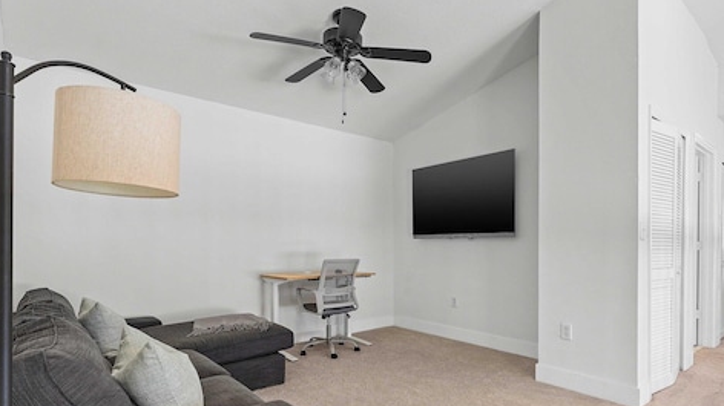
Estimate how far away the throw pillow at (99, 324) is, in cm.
241.9
